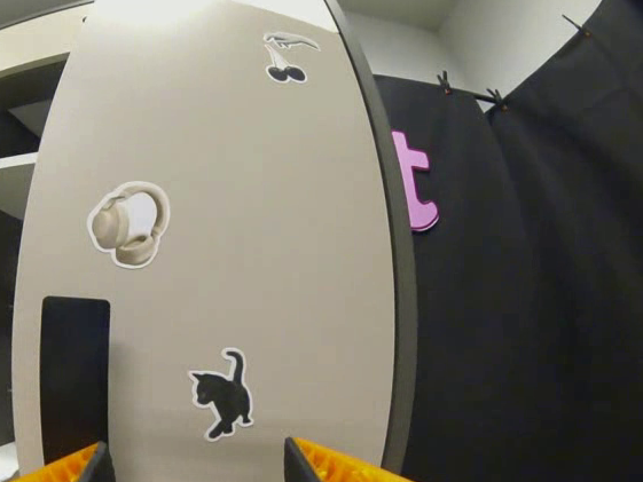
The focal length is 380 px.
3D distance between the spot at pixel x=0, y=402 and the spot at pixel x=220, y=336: 463 mm
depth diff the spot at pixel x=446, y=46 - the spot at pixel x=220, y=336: 1522 mm
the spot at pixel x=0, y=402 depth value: 337 mm
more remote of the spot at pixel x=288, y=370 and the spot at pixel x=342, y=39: the spot at pixel x=342, y=39
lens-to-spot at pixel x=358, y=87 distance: 324 mm
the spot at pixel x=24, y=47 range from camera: 301 mm
